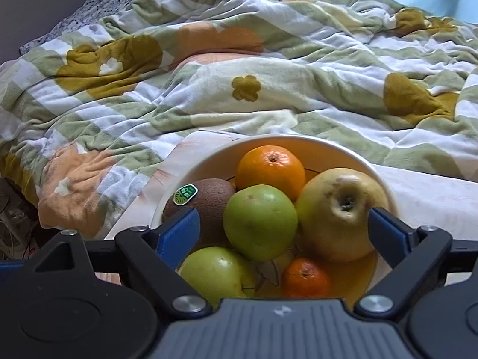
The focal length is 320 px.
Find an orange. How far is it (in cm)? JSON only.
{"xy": [273, 165], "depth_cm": 24.8}
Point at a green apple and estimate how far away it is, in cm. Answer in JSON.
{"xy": [259, 217], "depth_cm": 20.0}
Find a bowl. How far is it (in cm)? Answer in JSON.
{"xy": [352, 277], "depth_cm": 21.6}
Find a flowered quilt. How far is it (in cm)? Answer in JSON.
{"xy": [79, 121], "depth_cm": 65.9}
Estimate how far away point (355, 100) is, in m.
0.65
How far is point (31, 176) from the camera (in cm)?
58.3
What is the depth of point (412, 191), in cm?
28.2
